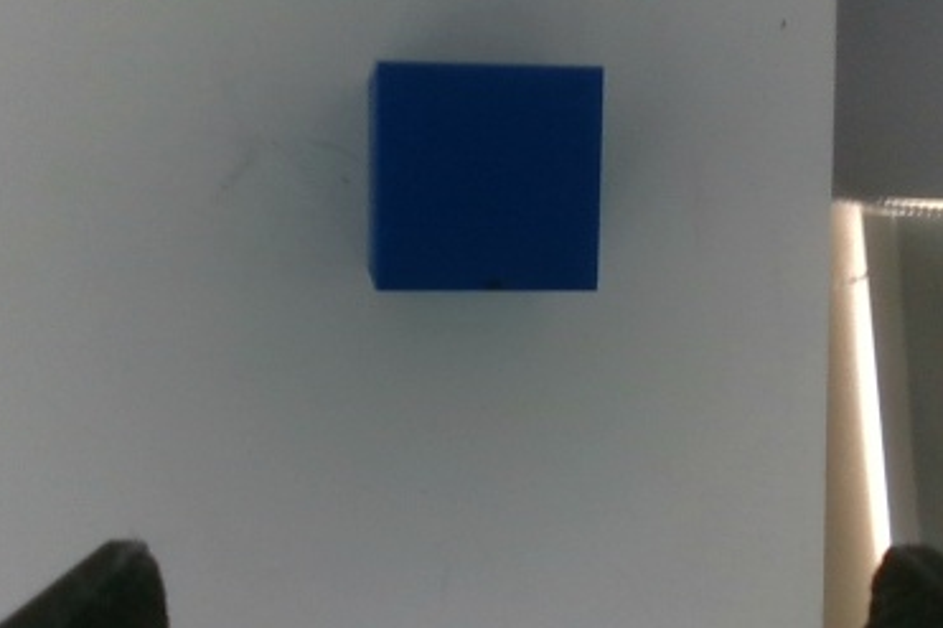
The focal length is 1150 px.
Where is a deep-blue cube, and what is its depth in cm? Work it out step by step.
Location: (489, 128)
Opposite edges: (372, 175), (598, 175)
Span in pixels = 598 - 372 = 226 px
Actual span ~ 4.8 cm
Distance = focal length * actual span / span in pixels = 1150 * 4.8 / 226 = 24.4 cm
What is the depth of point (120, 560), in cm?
10.8
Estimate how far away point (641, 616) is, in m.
0.314
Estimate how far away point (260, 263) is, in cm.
29.5
